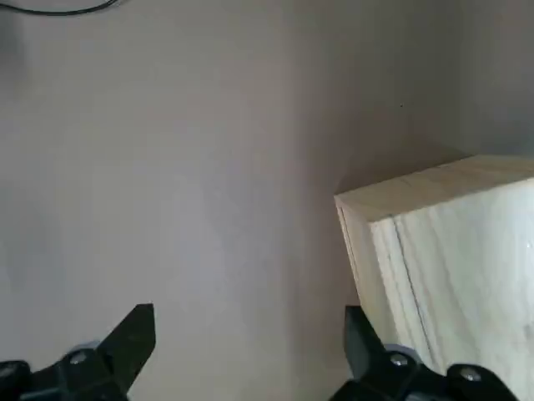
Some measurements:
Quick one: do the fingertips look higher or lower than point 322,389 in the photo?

higher

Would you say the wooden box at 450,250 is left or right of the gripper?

right

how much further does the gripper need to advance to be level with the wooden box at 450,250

0.226 m

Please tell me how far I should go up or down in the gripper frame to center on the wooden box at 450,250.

0.031 m down

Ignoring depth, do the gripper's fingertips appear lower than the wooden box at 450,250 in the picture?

yes

